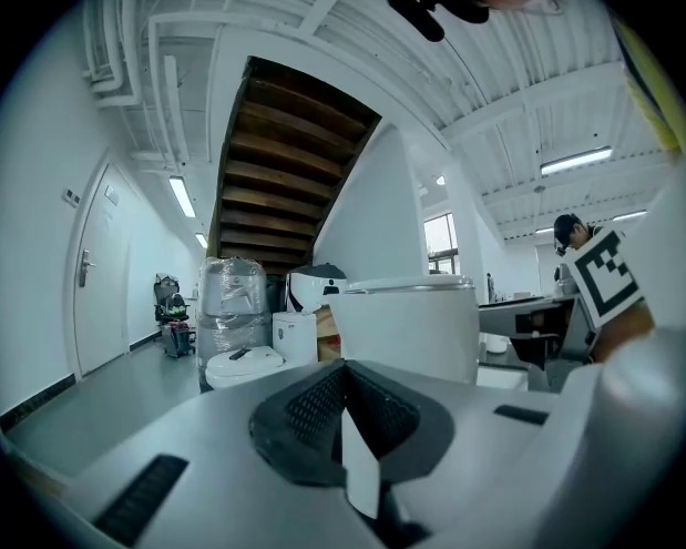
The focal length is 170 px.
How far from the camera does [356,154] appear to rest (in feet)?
5.096

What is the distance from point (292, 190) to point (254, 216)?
0.567 metres

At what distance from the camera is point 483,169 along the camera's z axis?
1.860m

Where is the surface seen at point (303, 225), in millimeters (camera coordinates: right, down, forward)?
(-543, -665, 2193)

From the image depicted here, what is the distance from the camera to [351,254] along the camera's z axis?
1.834 meters

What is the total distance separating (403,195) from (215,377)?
1.755m

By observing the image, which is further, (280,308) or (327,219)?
(327,219)

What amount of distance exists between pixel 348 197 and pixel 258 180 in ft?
3.408

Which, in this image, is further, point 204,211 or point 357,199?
point 204,211

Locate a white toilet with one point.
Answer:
(411, 329)

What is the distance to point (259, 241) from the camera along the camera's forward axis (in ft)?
6.841

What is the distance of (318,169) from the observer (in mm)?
1611

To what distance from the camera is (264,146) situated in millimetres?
1262

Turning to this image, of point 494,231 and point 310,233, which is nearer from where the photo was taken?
point 310,233

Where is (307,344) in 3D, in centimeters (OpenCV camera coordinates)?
(-23.5, 46.3, 104.5)

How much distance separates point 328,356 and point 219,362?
68.0 cm

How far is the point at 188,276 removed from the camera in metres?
3.809

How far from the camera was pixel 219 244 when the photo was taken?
1871 millimetres
